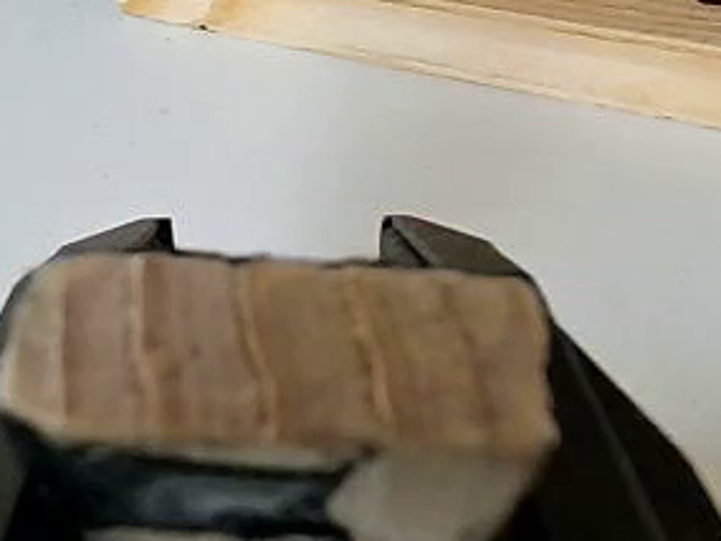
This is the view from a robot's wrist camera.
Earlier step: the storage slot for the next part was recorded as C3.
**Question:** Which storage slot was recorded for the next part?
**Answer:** C3

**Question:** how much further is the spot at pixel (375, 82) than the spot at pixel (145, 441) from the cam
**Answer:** 142 mm

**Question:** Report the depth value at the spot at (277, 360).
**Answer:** 58 mm

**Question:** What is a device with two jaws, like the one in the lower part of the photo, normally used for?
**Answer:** Gripping and holding objects

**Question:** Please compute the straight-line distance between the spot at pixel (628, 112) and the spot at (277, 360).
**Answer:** 161 mm

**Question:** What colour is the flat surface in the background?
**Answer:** The surface is a pale greyish white.

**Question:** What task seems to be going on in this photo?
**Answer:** A gripper is holding a piece of wood, seemingly to move or place it.

